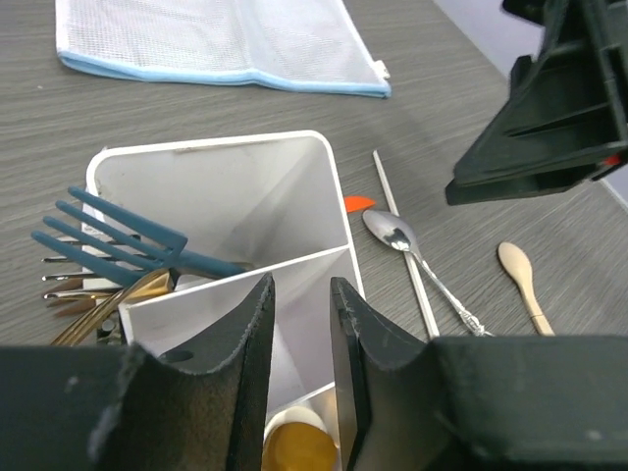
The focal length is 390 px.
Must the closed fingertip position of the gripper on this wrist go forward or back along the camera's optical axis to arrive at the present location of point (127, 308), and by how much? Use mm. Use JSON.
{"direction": "back", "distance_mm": 23}

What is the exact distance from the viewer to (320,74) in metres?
0.407

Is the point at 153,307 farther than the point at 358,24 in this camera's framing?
No

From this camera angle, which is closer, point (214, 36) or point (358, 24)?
point (214, 36)

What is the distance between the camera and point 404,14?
0.556 meters

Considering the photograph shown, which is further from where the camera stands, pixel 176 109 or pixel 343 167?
pixel 343 167

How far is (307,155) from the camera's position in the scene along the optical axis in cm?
17.5

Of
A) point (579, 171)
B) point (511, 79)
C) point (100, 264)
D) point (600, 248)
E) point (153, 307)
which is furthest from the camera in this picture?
point (600, 248)

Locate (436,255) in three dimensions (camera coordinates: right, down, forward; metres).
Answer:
(0.109, 0.016, 0.345)

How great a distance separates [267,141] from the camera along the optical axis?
0.158 m

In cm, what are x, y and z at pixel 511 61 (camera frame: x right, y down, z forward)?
(32.1, -28.8, 62.2)

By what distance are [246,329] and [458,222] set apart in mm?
327

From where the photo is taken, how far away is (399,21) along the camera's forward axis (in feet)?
1.773

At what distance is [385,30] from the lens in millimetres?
511

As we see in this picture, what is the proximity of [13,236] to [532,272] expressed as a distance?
42.7cm

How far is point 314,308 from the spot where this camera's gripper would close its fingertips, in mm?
63

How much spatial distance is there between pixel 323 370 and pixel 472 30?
63.9 cm

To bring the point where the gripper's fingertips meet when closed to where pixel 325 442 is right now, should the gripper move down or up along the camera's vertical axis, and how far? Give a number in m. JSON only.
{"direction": "down", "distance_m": 0.095}

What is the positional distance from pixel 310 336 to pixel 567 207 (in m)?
0.399

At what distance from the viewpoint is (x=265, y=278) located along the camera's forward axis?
5.64 inches

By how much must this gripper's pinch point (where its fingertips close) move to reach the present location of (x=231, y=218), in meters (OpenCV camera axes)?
(-0.040, -0.028, 0.050)

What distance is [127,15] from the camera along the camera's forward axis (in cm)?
34.7

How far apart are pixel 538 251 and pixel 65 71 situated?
0.465 m

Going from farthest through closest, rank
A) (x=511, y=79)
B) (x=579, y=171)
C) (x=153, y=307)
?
(x=511, y=79) → (x=579, y=171) → (x=153, y=307)

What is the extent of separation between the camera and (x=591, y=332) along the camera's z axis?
0.369 m

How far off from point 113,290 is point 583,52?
0.248 metres

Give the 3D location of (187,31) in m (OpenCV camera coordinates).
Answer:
(-0.121, -0.196, 0.364)
